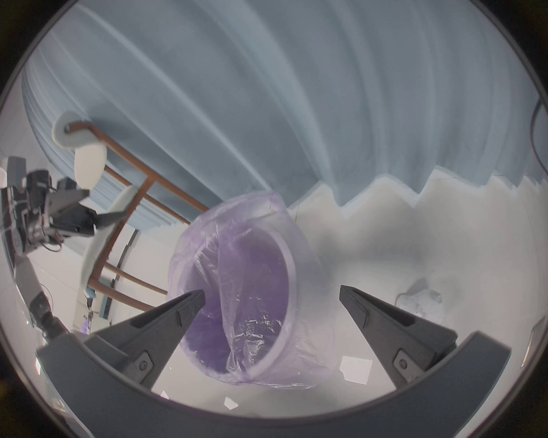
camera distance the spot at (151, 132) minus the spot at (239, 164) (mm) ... -176
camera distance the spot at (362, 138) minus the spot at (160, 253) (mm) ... -750
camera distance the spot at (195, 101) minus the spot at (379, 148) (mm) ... -76
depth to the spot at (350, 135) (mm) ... 248
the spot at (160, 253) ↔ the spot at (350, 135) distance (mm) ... 1398
